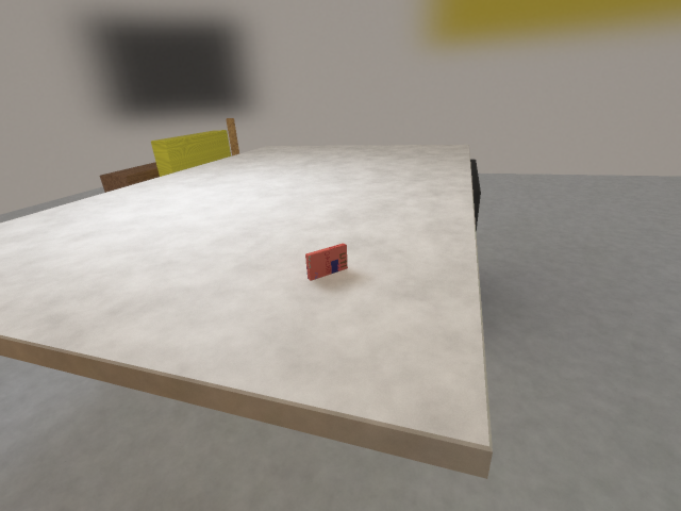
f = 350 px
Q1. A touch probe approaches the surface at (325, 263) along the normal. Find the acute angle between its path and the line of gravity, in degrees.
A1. 90 degrees

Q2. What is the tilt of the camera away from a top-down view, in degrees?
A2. 66 degrees

